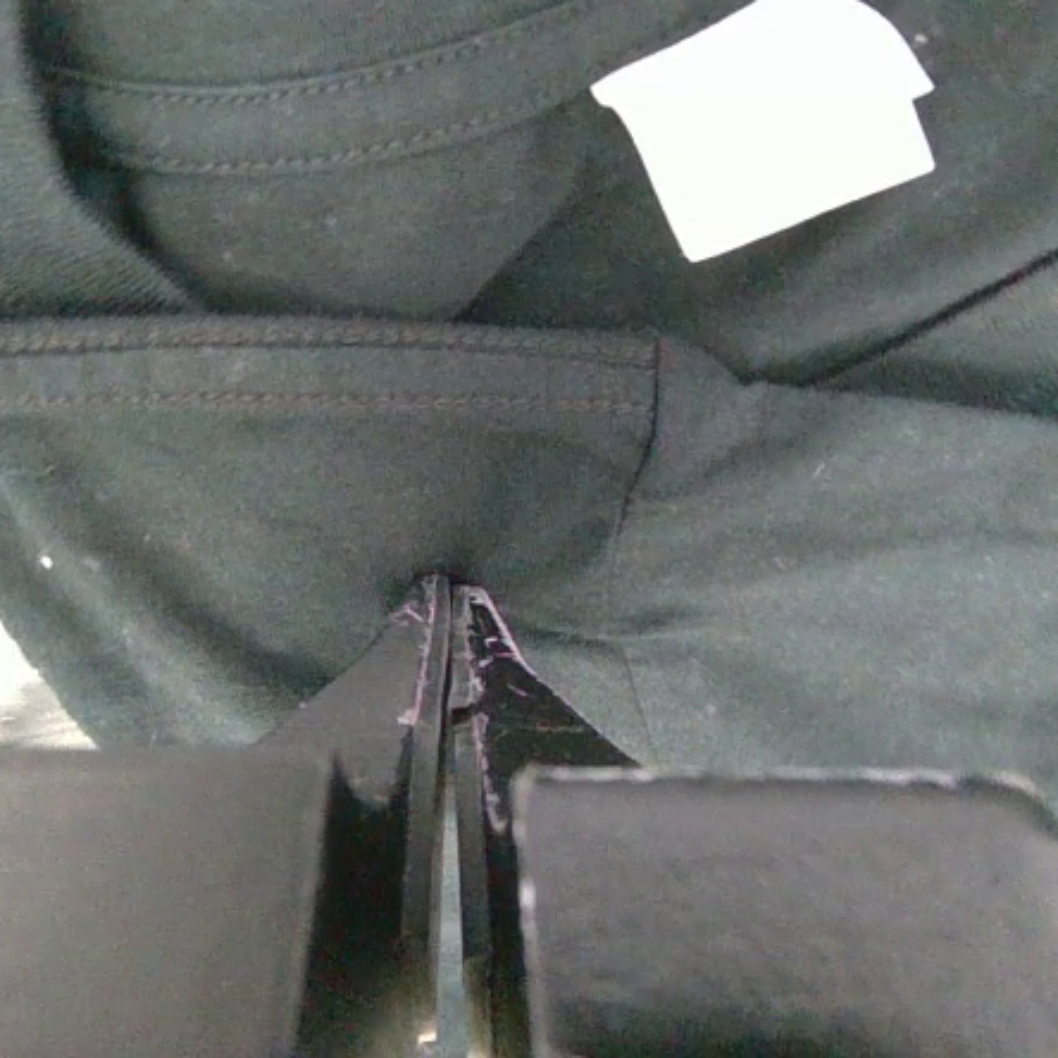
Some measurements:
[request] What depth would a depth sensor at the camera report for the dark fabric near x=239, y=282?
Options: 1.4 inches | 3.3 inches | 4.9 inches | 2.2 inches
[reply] 4.9 inches
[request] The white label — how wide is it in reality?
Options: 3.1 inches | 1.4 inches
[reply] 1.4 inches
